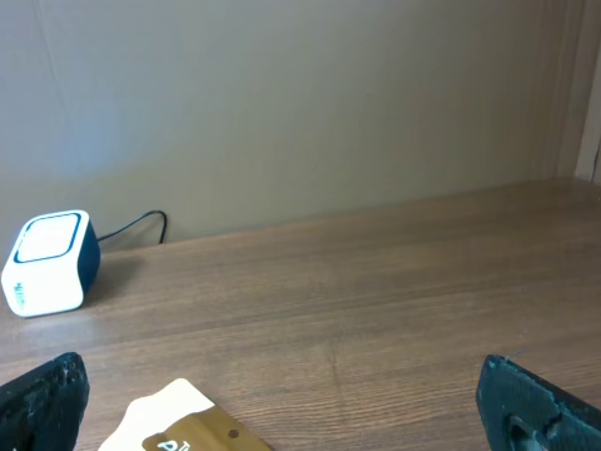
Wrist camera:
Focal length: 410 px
Question: i need the depth for the spot at pixel (115, 222)
A) 1069 millimeters
B) 353 millimeters
C) 203 millimeters
D) 614 millimeters
Answer: D)

Question: Could you estimate how far the spot at pixel (515, 306) is from the camera?
A) 403 millimeters
B) 627 millimeters
Answer: A)

Question: Estimate the real-world distance between the spot at pixel (515, 306) and the spot at pixel (115, 222).
A) 1186 millimeters
B) 544 millimeters
C) 2588 millimeters
Answer: B)

Question: Camera distance of the spot at pixel (396, 28)?
A) 566 millimeters
B) 883 millimeters
Answer: A)

Question: Could you estimate how far the spot at pixel (239, 411) is from the camera?
A) 170 millimeters
B) 320 millimeters
Answer: B)

Question: Give me the depth of the spot at pixel (488, 385).
A) 93 millimeters
B) 195 millimeters
C) 44 millimeters
D) 21 millimeters
Answer: A)

Question: Where along the depth axis is the spot at pixel (465, 290), counting from the camera?
A) 434 millimeters
B) 211 millimeters
Answer: A)

Question: Estimate the distance from the camera to the spot at pixel (421, 332).
A) 382 millimeters
B) 259 millimeters
Answer: A)

